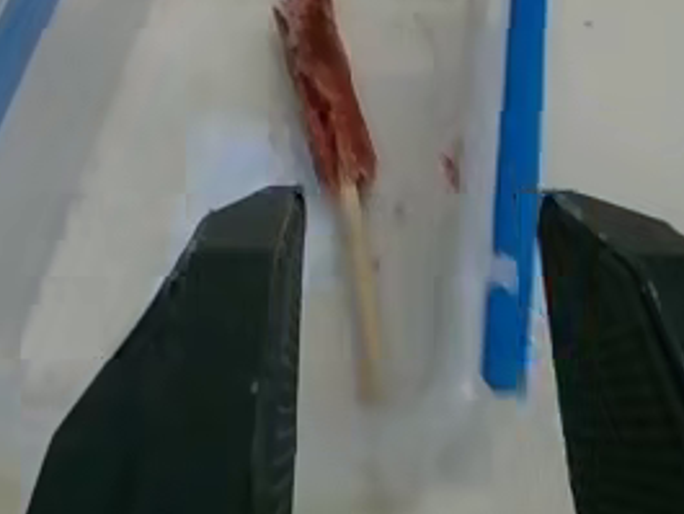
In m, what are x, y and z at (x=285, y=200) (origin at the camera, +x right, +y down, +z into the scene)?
(-0.005, -0.005, 0.095)

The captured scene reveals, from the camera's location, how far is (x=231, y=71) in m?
0.297

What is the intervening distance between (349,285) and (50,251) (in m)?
0.079

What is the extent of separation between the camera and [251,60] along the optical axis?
29.9 cm

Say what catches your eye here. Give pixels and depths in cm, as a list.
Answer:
- wooden skewer (357, 269): 25.0 cm
- sausage (326, 81): 28.1 cm

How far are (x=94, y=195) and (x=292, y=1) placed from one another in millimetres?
86

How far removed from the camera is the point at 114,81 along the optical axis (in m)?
0.299

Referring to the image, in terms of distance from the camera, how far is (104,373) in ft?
0.232

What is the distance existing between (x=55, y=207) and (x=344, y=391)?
0.321 feet

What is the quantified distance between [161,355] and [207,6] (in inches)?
10.21

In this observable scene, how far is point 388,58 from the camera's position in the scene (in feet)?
0.967

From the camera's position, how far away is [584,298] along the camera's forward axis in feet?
0.283

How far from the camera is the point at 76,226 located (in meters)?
0.269

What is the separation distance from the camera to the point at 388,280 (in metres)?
0.248

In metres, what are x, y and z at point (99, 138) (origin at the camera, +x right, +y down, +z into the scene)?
(-0.069, -0.034, 0.286)
